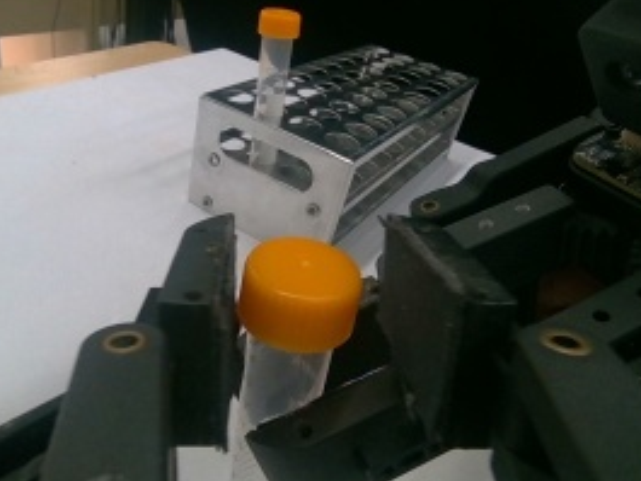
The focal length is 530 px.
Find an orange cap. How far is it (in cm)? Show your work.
Position in the image: (301, 293)
Edges: (244, 284), (357, 306)
Size in the image = √((357 - 244)² + (306 - 284)²) = 115 px
Physical size ≈ 2.0 cm
Depth = focal length · physical size / size in the image = 530 · 2.0 / 115 = 9.2 cm
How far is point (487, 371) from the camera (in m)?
0.073
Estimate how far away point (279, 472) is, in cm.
10.1
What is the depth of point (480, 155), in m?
0.495
